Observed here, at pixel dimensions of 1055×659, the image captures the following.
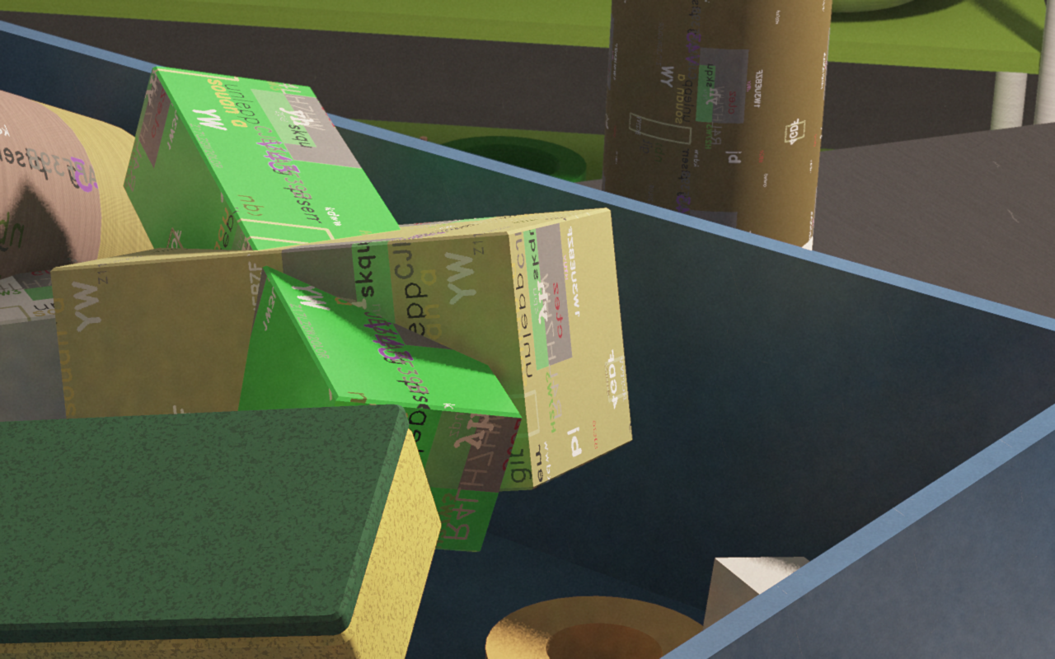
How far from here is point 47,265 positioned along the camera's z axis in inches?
35.95

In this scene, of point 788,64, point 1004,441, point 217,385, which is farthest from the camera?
point 788,64

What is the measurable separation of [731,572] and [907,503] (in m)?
0.111

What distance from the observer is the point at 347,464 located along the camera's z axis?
693 millimetres

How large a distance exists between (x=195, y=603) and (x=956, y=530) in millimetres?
183

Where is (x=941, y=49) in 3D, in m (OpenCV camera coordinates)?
(0.258, -0.174, 1.959)

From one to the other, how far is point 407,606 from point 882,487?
21.5cm

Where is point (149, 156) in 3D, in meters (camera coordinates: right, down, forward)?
(-0.108, -0.049, 0.897)

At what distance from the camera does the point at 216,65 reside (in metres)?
3.551

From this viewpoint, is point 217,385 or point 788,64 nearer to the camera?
point 217,385

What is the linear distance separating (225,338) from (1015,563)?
207 millimetres

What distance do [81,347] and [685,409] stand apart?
18.5 cm

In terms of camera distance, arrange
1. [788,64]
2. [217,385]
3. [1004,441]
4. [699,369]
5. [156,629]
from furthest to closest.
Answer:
1. [788,64]
2. [699,369]
3. [217,385]
4. [1004,441]
5. [156,629]

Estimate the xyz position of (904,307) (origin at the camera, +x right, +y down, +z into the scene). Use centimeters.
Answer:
(10.2, -0.6, 85.1)

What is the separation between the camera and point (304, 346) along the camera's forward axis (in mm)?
766

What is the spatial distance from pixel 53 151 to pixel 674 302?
7.40 inches

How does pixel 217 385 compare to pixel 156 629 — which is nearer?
pixel 156 629

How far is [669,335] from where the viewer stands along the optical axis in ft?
2.959

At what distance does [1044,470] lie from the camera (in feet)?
2.515

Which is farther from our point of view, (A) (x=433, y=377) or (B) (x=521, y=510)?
(B) (x=521, y=510)

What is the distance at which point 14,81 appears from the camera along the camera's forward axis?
103.5 cm

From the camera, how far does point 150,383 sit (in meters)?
0.813

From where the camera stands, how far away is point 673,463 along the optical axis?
914mm
